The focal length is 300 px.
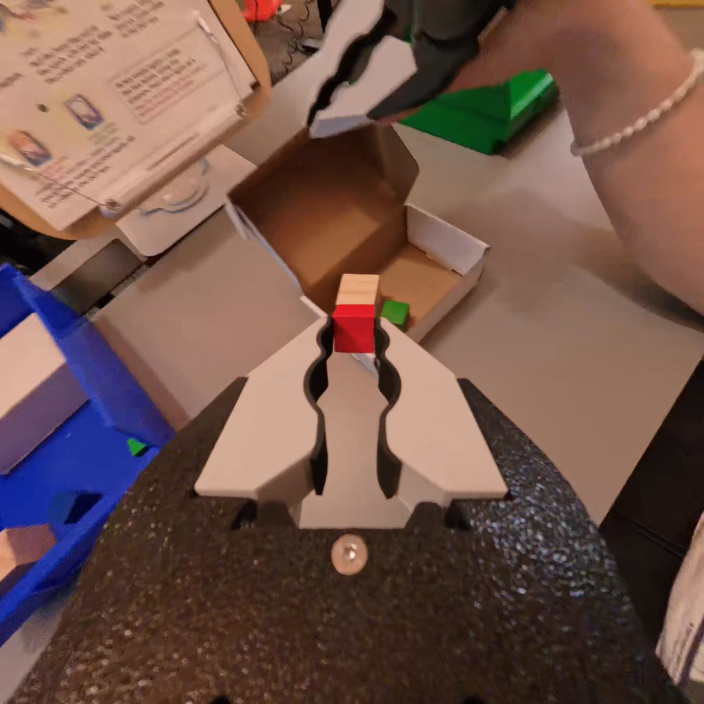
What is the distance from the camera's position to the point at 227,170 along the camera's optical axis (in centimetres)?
49.2

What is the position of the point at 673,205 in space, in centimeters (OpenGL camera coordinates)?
(21.8, 9.9, -20.1)

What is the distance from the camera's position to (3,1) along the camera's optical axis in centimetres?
25.9

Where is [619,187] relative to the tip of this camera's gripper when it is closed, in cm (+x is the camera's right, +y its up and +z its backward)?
(19.3, 10.4, -6.0)

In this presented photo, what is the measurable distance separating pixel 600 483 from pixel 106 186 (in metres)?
0.558

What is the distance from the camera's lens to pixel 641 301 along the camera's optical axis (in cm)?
28.3

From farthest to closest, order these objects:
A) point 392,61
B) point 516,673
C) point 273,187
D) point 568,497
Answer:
point 273,187 → point 392,61 → point 568,497 → point 516,673

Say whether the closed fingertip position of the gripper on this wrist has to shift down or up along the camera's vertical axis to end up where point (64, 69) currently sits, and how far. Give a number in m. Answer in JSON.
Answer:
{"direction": "up", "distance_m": 0.262}

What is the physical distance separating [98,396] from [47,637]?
229 millimetres

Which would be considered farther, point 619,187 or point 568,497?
point 619,187

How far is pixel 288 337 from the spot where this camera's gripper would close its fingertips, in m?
0.204

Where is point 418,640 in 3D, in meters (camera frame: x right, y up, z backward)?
(0.009, -0.040, -0.041)

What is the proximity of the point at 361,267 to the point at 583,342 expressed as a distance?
0.230m

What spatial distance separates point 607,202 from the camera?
228 mm

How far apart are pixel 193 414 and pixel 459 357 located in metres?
0.290

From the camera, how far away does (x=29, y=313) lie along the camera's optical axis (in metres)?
0.366

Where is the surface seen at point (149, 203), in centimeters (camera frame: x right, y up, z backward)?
(-33.5, 24.6, -48.8)

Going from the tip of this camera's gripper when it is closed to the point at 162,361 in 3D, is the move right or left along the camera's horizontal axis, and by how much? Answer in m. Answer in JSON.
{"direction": "left", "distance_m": 0.233}

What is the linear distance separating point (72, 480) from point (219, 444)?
380 millimetres

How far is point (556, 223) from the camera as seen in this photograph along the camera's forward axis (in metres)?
0.336

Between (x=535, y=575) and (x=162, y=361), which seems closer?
(x=535, y=575)

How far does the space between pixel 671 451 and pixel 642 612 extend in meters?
0.135

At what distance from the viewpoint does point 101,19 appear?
0.958 ft

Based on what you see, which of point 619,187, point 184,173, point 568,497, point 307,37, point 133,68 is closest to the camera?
point 568,497

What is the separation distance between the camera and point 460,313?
314mm

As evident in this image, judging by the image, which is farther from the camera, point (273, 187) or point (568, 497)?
point (273, 187)

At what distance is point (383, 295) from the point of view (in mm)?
341
